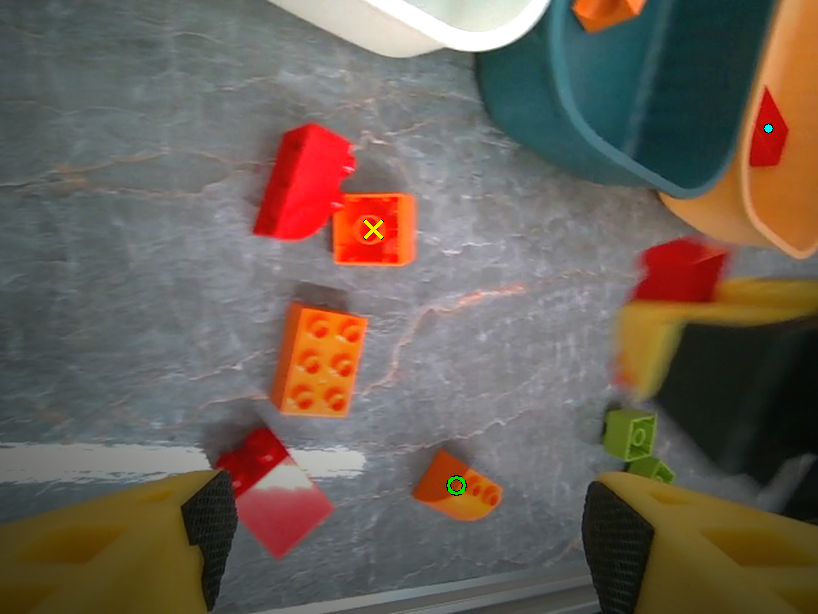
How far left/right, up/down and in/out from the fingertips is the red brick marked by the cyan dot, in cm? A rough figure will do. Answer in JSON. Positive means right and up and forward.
{"right_cm": 28, "up_cm": 3, "forward_cm": 34}

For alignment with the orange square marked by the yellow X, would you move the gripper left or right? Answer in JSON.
{"result": "left"}

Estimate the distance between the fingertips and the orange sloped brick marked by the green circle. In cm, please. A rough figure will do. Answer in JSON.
{"result_cm": 19}

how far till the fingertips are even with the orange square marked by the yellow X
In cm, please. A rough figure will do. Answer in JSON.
{"result_cm": 15}

